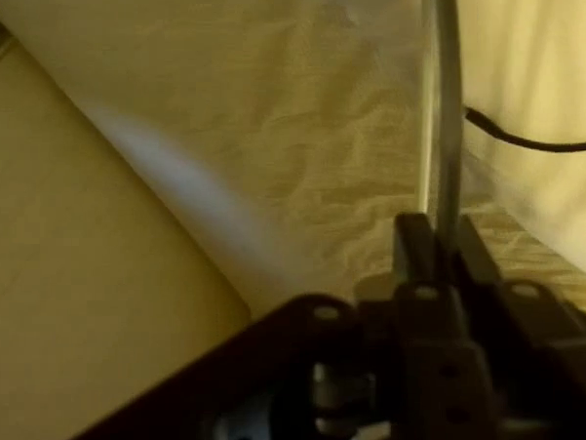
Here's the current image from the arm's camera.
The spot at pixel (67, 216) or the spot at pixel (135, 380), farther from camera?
spot at pixel (135, 380)
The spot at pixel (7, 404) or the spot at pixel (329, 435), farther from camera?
spot at pixel (7, 404)
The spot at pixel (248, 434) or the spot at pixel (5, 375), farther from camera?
spot at pixel (5, 375)
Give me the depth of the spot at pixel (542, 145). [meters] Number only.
0.46
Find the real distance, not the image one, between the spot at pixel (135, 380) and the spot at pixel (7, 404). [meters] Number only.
0.34
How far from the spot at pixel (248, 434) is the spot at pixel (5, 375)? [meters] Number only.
1.48
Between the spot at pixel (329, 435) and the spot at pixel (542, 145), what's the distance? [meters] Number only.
0.38
